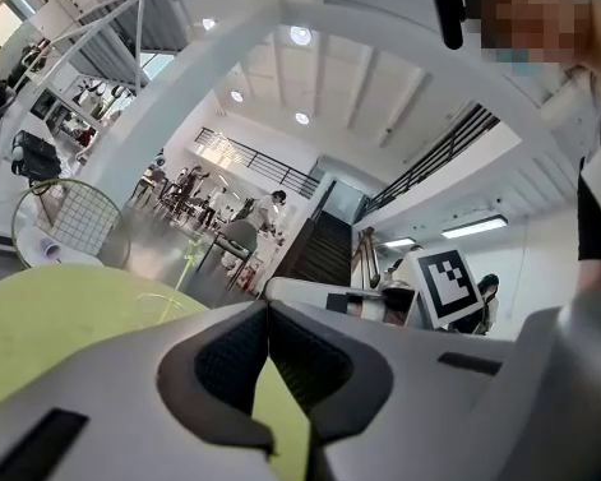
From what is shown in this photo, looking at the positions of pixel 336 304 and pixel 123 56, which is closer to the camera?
pixel 336 304

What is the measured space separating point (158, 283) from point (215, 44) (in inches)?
50.91

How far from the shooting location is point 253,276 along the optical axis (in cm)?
254.9

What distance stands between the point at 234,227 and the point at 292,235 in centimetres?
80.8

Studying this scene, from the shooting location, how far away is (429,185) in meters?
2.528

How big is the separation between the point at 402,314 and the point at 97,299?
458 mm

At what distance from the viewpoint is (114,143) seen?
60.3 centimetres

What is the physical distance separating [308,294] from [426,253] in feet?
0.356

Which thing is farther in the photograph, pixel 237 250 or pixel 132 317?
pixel 237 250

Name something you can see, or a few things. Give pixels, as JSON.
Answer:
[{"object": "cup", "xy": [157, 297]}]

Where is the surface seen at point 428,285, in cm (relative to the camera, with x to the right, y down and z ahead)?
(10.1, 3.7, 14.6)

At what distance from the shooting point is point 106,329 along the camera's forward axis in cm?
20.9

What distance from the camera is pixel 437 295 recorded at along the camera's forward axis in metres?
0.142

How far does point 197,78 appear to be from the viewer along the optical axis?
29.87 inches

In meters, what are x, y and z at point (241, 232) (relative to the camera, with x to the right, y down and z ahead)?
(-0.632, -0.074, 2.026)

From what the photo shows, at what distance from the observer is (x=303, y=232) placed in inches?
103.31

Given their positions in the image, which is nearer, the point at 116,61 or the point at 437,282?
the point at 437,282

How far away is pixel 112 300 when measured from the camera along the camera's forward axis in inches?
10.61
